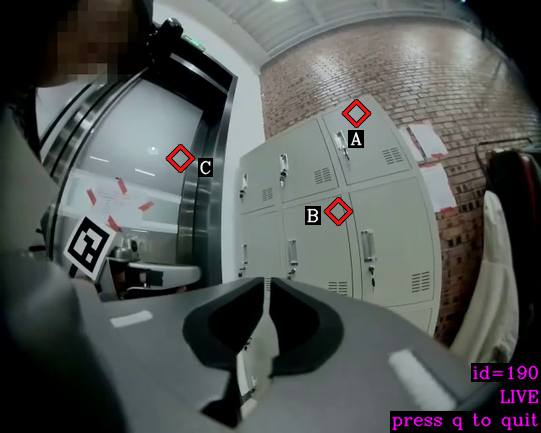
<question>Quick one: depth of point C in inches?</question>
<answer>29.0</answer>
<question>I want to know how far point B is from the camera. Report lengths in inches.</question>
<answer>17.4</answer>
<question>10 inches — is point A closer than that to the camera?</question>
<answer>no</answer>
